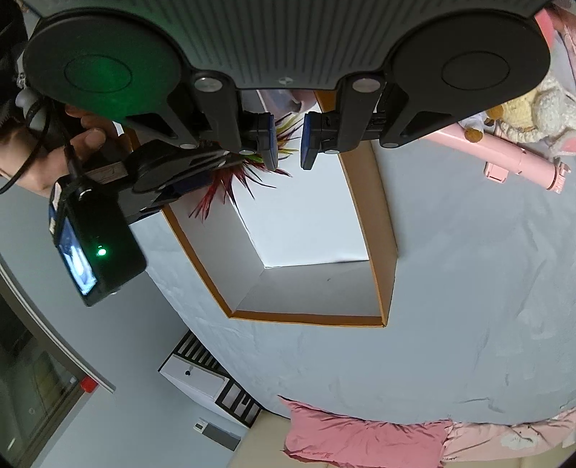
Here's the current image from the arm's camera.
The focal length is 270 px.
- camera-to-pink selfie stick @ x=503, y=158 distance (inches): 7
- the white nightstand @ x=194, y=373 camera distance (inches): 46
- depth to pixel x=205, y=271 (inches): 13
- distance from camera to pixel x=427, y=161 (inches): 10
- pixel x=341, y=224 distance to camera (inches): 13
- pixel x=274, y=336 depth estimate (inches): 24
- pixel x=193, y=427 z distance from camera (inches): 49
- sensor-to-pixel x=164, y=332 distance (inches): 56
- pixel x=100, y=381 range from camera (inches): 41
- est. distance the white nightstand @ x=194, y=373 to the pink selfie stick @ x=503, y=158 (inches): 57
